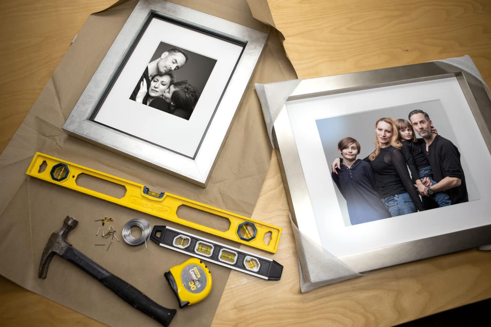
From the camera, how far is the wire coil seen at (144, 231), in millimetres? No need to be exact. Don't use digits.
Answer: seven hundred ninety-eight millimetres
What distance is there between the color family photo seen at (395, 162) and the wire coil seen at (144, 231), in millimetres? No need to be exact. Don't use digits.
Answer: five hundred eighty-four millimetres
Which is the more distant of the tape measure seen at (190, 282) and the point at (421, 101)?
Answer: the point at (421, 101)
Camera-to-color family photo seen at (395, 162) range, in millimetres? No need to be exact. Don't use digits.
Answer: eight hundred forty-four millimetres
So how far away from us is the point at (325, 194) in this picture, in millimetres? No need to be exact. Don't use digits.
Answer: eight hundred eighteen millimetres
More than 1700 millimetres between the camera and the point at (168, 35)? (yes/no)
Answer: no
